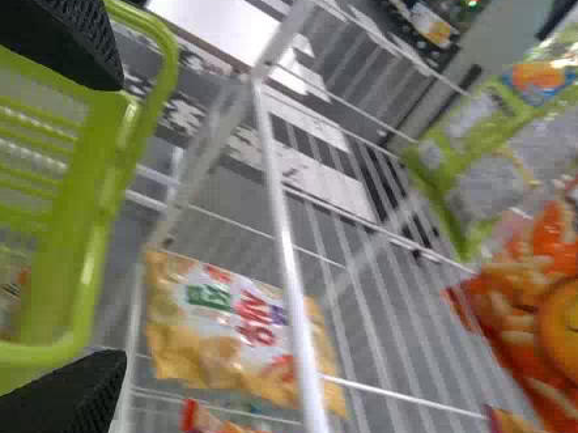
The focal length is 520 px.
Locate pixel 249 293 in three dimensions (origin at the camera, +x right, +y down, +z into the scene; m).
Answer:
(-0.045, 0.090, 0.606)

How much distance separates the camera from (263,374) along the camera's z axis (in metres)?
0.54

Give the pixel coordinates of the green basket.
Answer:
(73,213)

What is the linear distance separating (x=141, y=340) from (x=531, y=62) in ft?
1.61

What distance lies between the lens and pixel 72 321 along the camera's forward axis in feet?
1.03

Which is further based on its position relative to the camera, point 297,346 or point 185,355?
point 185,355

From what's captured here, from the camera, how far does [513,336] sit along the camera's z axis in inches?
13.77

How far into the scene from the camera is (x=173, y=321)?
0.52 meters

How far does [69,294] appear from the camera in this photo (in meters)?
0.35

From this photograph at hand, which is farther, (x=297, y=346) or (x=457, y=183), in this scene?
(x=457, y=183)

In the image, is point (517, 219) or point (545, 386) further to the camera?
point (517, 219)

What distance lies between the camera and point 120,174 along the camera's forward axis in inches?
14.62

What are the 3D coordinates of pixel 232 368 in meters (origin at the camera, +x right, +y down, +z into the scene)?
(-0.055, 0.151, 0.515)

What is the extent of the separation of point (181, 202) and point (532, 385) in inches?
15.90

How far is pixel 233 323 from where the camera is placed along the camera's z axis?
0.55 meters

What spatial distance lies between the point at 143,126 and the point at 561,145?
0.34 metres

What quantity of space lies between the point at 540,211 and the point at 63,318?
341 mm

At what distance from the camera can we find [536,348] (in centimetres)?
33.4
